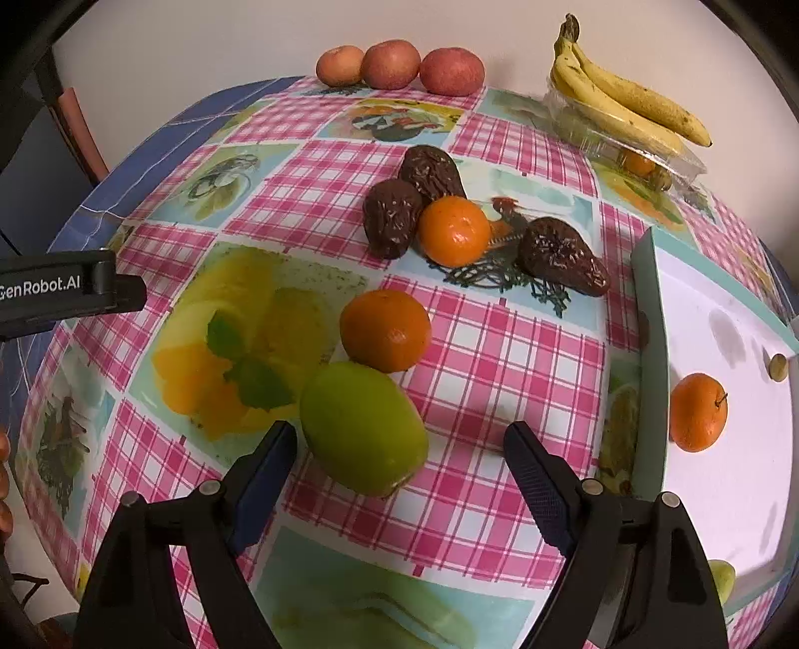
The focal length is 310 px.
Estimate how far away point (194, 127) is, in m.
0.299
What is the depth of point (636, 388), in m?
0.124
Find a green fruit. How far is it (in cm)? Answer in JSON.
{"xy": [364, 431], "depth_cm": 8.9}
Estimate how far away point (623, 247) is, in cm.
16.3
